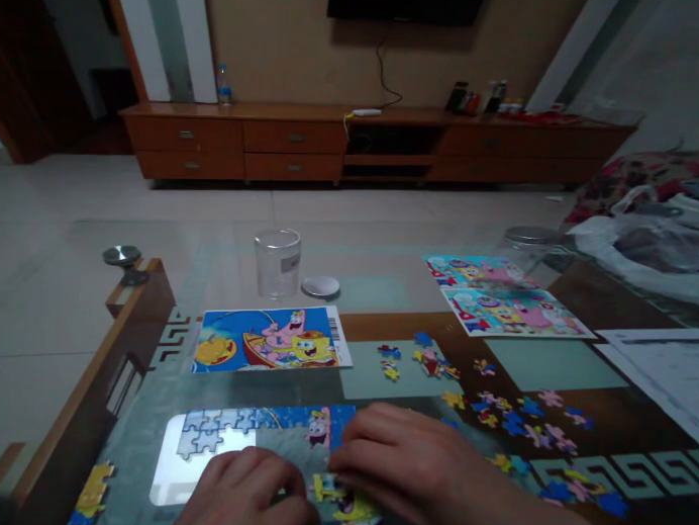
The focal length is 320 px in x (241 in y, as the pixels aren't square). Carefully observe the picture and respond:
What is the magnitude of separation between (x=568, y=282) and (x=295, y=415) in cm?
61.4

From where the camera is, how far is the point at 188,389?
0.383 metres

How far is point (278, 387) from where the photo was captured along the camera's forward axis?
15.87 inches

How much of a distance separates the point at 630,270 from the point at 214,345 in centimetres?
60.9

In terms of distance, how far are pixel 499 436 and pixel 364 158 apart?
1.565 metres

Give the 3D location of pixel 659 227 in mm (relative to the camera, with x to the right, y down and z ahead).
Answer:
(440, -68, 524)

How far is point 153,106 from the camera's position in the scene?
141.3 cm

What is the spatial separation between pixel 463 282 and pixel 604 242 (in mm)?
278

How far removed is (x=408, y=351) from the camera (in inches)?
14.51

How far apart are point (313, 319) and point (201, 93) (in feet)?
5.686

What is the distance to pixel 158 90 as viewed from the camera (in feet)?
4.462

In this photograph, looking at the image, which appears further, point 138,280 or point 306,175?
point 306,175

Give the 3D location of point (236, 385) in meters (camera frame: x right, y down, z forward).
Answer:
(-0.147, 0.211, 0.398)

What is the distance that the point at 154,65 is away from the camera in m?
1.287

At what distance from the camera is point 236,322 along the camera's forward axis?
363mm

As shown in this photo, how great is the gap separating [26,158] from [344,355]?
2.471 metres

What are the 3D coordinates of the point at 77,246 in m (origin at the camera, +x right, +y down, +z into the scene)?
(-0.957, -0.074, 0.980)

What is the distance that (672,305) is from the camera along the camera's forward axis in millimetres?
516

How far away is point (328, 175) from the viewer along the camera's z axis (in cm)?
158.0
